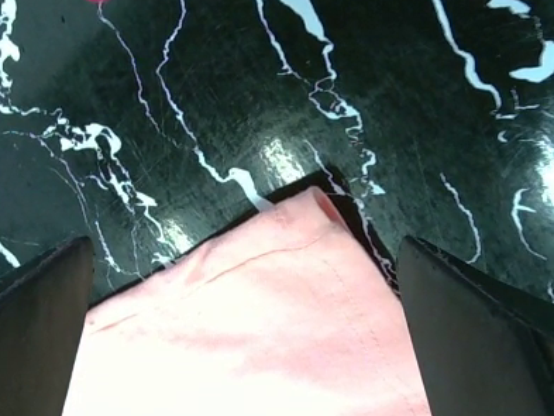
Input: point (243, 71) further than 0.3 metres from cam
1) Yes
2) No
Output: 2
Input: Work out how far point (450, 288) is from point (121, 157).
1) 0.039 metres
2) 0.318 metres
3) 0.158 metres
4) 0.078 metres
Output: 3
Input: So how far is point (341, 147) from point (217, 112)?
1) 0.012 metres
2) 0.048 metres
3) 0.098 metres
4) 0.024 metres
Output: 2
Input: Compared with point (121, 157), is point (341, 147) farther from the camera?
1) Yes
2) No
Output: 2
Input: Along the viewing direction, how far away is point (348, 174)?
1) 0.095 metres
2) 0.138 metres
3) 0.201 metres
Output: 3
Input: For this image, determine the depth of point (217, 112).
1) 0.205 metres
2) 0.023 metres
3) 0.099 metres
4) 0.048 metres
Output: 1
